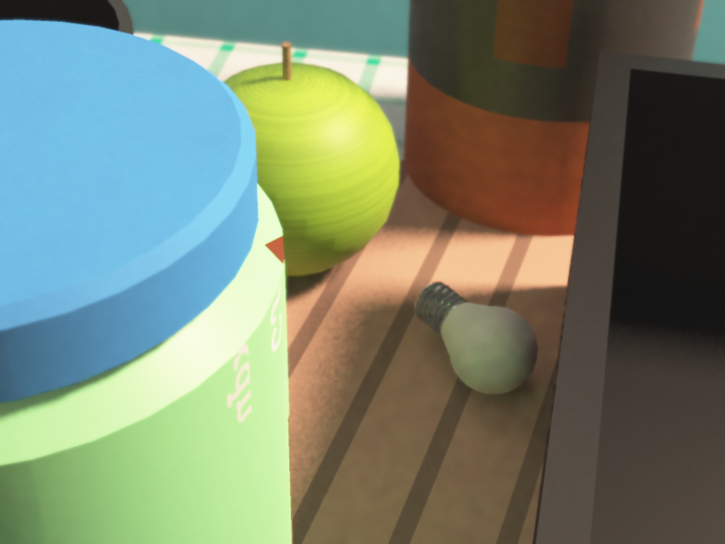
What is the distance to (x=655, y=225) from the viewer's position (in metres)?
0.334

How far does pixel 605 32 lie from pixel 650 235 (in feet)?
0.186

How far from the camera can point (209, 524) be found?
0.594ft

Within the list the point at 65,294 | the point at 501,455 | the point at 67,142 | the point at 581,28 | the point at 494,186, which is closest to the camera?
the point at 65,294

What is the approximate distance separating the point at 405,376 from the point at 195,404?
0.166 metres

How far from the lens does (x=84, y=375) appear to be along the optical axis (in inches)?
6.10

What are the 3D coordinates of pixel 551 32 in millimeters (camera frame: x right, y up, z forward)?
(52, 65, 340)

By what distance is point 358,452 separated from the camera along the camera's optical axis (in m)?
0.306

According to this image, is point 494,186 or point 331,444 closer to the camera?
point 331,444

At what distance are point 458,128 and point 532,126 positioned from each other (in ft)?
0.079

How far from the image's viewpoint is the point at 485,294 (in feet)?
1.173

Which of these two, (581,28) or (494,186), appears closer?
(581,28)

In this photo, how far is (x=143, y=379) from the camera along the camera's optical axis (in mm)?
161

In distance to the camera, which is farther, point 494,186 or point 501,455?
point 494,186

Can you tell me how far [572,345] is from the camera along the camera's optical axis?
0.224m

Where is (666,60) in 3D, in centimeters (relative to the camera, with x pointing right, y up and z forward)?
(7.6, 5.3, 31.3)

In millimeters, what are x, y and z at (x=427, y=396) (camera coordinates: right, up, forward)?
(17, -32, 323)

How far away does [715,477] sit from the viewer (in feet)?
0.974

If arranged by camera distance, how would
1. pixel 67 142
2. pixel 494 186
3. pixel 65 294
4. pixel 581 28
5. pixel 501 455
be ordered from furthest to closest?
pixel 494 186, pixel 581 28, pixel 501 455, pixel 67 142, pixel 65 294

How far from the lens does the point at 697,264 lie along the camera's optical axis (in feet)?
1.111

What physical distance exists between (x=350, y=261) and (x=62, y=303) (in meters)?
0.223

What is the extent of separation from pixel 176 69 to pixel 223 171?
3.1 centimetres

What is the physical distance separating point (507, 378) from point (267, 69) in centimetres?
10.8
